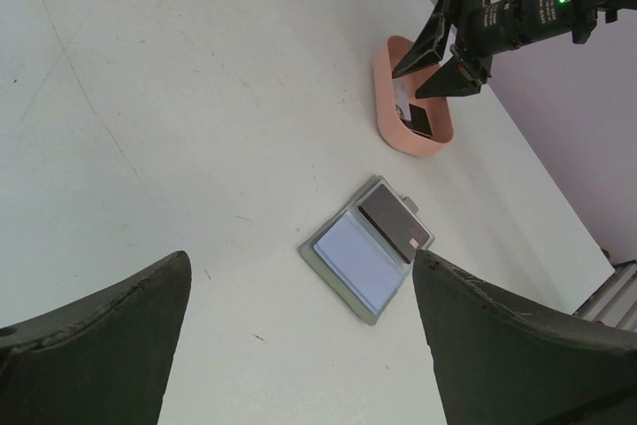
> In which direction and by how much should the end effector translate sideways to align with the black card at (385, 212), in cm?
right by 9.4
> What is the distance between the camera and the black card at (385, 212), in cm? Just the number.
43.6
